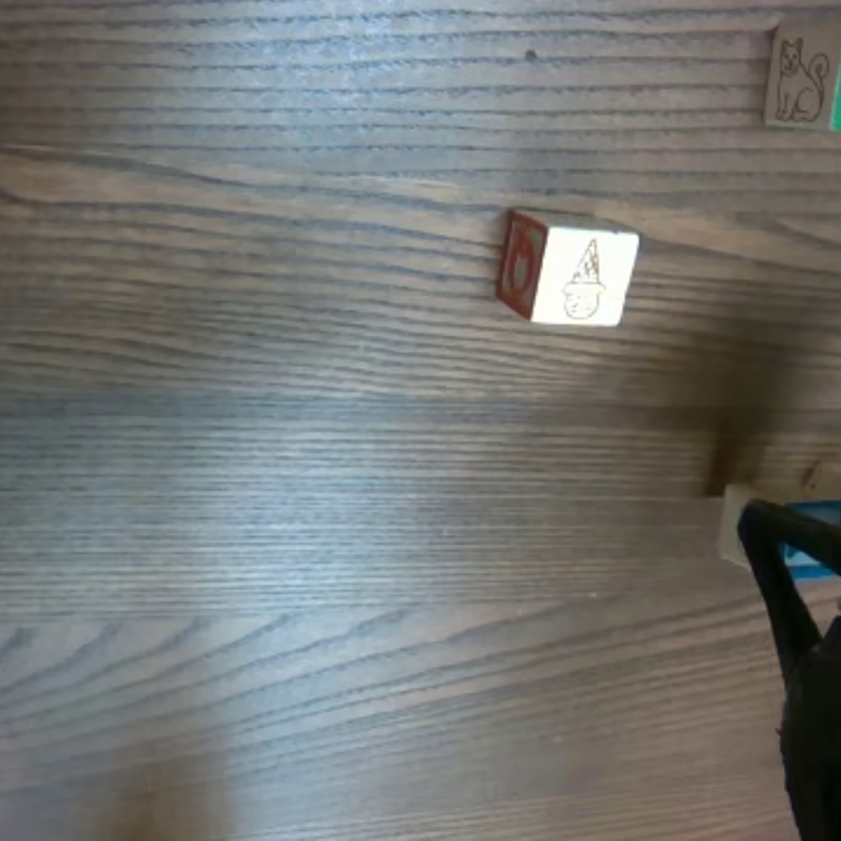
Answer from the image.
the white block at pixel [572, 254] side relative to gripper (left/right): right
forward distance from the jaw tips along the gripper's axis to the white block at pixel [572, 254] (metres): 0.154
Fingers up or down in cam image for the white block at pixel [572, 254]: up
